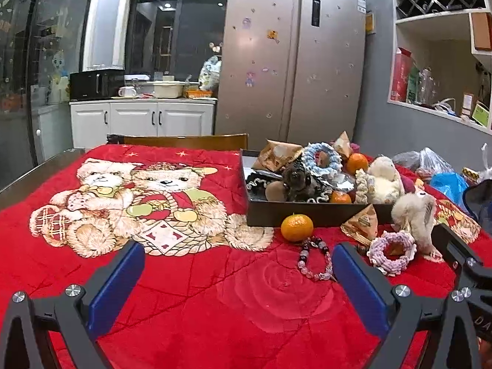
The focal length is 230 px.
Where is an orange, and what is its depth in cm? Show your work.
Position in the image: (296, 226)
Opposite edges: (282, 235), (311, 220)
Size in pixels = √((311 − 282)² + (235 − 220)²) = 33 px
Actual size ≈ 4.0 cm
Distance = focal length × actual size / size in pixels = 230 × 4.0 / 33 = 27.9 cm
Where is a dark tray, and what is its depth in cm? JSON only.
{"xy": [261, 212], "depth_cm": 28.9}
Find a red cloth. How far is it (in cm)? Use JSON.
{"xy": [222, 322], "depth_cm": 16.0}
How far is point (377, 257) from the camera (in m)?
0.217
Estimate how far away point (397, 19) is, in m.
0.826
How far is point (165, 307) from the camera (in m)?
0.166
